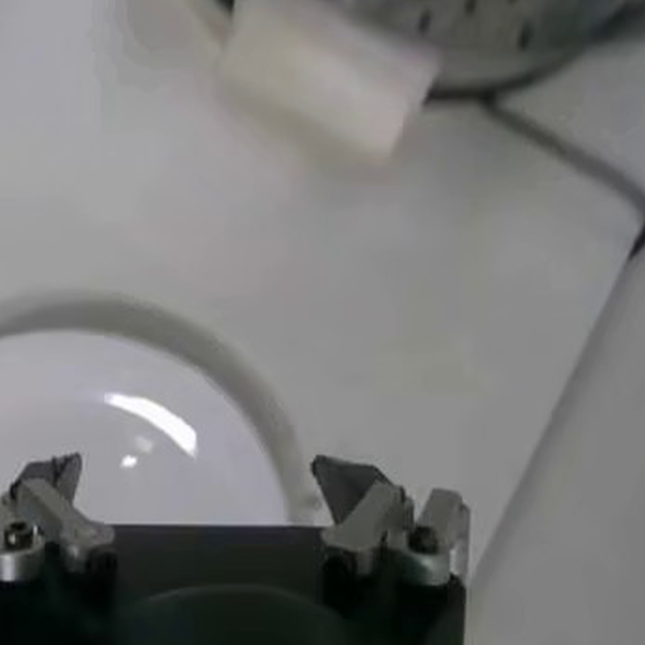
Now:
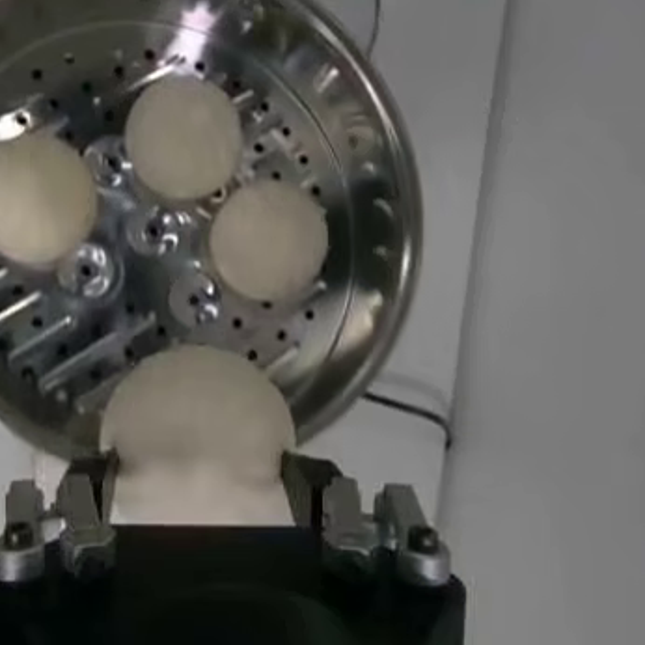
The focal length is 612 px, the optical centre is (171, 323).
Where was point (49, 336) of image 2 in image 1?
out of view
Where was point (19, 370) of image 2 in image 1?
out of view
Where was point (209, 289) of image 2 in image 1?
out of view
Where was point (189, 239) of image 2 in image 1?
out of view
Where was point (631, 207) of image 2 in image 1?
out of view
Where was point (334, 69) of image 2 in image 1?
out of view
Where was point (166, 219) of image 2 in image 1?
out of view
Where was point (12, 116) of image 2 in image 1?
out of view
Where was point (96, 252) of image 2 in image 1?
out of view
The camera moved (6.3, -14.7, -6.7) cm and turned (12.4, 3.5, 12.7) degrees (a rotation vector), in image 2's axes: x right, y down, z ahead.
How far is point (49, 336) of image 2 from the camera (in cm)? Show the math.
In image 1: out of view, so can't triangulate
Estimated depth ≈ 38.0 cm
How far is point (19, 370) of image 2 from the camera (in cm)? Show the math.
In image 1: out of view, so can't triangulate
Estimated depth ≈ 37.3 cm
